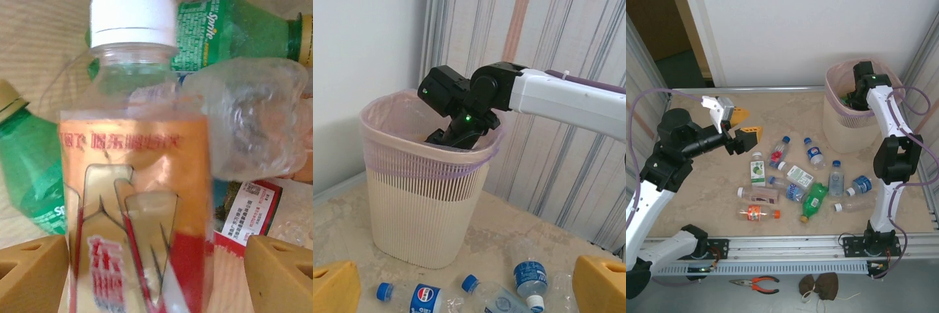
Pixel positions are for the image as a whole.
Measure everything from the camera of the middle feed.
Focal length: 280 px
> Determine the left-right offset of the bin at (422, 213) from the fingertips. In millimeters, please. Tell me briefly.
Estimate: 74 millimetres to the left.
> How much distance separates the camera from the bin at (422, 213), in millimeters? Tell me briefly.
Around 498 millimetres.
